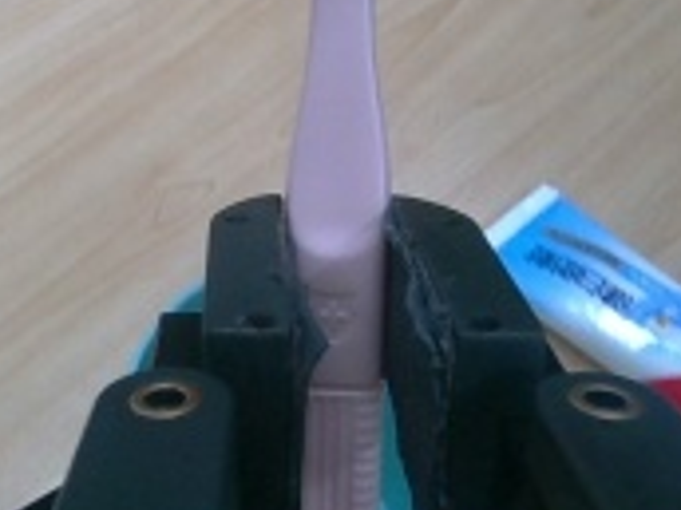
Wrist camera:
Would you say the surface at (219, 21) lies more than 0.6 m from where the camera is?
No.

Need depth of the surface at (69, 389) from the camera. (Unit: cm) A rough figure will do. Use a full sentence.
From the viewpoint of this photo, the surface at (69, 389) is 29 cm away.

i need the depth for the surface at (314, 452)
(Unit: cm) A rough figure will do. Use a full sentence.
Seen from the camera, the surface at (314, 452) lies at a depth of 10 cm.

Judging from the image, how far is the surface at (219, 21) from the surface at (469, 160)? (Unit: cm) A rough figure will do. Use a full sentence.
Between the surface at (219, 21) and the surface at (469, 160), the distance is 13 cm.

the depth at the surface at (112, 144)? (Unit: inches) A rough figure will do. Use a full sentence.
Relative to the camera, the surface at (112, 144) sits at a depth of 14 in.

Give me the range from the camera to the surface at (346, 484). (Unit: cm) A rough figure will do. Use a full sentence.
The surface at (346, 484) is at a depth of 10 cm.

